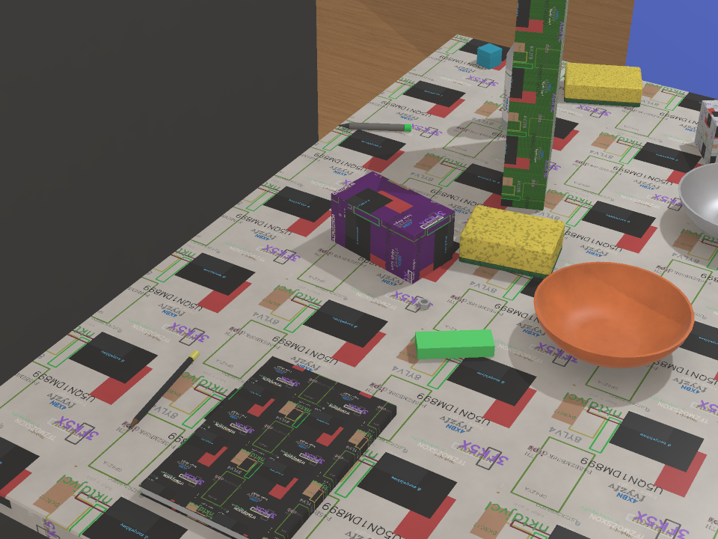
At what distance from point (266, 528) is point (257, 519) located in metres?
0.014

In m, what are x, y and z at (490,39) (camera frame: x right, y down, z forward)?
(0.412, -0.721, 3.794)

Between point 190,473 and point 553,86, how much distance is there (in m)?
0.661

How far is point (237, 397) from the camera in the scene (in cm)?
126.7

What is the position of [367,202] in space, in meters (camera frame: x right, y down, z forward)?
(0.010, -0.081, 1.471)

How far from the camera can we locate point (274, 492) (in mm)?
1156

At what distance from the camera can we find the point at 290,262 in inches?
58.69

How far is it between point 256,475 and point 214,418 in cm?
9.5

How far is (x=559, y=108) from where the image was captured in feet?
5.981

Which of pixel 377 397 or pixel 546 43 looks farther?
pixel 546 43

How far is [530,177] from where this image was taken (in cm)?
156.4

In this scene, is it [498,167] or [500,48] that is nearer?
[498,167]

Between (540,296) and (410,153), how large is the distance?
415 mm

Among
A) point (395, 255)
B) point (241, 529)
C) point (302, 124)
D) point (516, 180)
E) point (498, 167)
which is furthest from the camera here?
point (302, 124)

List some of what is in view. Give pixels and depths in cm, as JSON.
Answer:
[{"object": "block", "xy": [454, 343], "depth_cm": 133.7}, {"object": "bowl", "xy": [612, 314], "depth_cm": 139.9}]

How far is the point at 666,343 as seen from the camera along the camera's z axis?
4.388 ft

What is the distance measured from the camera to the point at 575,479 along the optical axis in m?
1.189

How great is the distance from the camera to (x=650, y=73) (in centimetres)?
275.7
